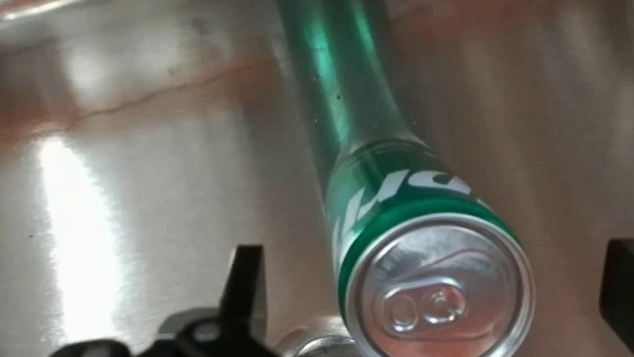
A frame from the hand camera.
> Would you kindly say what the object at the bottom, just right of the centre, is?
It is a drinks can with a pull tab on its top.
> I'd like to know which is nearer the camera: pixel [444, 100] or pixel [508, 325].
pixel [508, 325]
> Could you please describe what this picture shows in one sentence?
A green drinks can with a silver top sits on a shiny metal surface, with dark gripper parts showing at the edges of the view.
> What's the range from the camera to the can at [439, 297]? Give it in centimeters. Number only.
17.7
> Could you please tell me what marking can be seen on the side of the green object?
It has large white lettering on its side.
> In this picture, how far from the camera is pixel [27, 70]? Give it in centimeters. Number only.
24.6
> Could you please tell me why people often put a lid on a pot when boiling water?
A lid keeps the heat in, so the water boils faster.
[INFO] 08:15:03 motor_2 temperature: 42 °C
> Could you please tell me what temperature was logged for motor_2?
The logged temperature for motor_2 was 42 °C.
